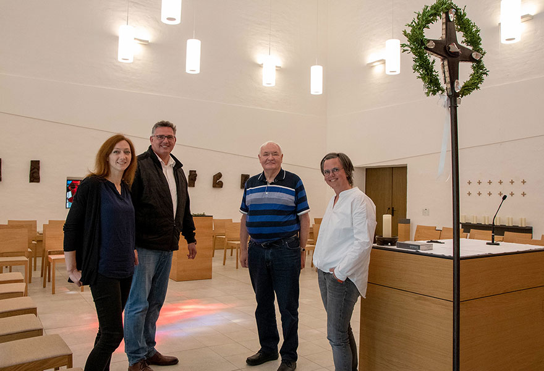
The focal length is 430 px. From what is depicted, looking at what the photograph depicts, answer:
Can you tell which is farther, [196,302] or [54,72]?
[54,72]

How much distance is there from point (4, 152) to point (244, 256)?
693cm

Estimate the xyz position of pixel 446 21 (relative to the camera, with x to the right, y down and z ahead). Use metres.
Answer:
(0.74, -0.70, 1.86)

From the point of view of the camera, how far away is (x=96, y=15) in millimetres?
9164

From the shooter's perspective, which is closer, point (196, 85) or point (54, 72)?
point (54, 72)

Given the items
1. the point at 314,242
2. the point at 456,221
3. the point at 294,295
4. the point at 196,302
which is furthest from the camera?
the point at 314,242

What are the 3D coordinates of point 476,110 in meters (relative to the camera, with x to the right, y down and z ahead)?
(4.21, -1.54, 8.96)

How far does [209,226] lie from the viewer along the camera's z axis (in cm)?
675

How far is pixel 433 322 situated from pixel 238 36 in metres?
9.94

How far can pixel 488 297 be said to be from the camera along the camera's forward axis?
235cm

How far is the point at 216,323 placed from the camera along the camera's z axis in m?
4.34

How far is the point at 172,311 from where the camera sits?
4.76 meters

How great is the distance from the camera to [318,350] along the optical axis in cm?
356

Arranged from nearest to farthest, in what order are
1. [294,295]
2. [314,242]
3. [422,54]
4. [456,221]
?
1. [456,221]
2. [422,54]
3. [294,295]
4. [314,242]

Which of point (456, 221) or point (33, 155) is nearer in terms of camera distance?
point (456, 221)

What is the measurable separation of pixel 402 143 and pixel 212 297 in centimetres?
667

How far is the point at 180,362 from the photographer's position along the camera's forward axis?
3250 millimetres

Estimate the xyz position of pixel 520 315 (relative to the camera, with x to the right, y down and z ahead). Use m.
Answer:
(1.45, 0.75, 2.53)

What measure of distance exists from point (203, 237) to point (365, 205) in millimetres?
4628

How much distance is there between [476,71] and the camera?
2.12 m

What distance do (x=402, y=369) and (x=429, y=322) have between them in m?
0.36

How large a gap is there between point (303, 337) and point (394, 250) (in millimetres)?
1775

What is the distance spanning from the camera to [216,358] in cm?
333
